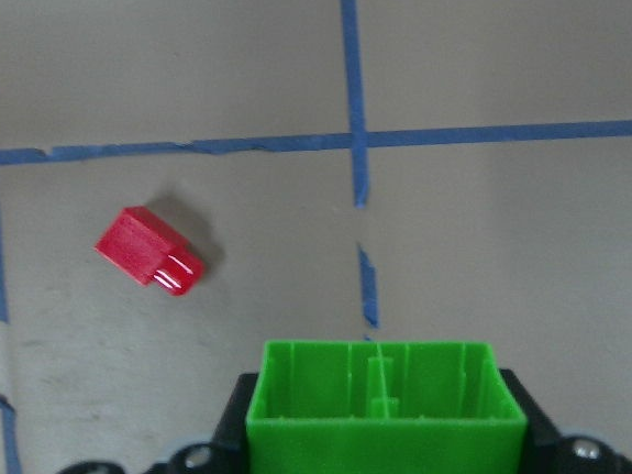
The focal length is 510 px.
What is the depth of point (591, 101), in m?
0.32
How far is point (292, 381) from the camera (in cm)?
15.1
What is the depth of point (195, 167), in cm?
32.4
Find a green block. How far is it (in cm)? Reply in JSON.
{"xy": [337, 407], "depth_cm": 15.1}
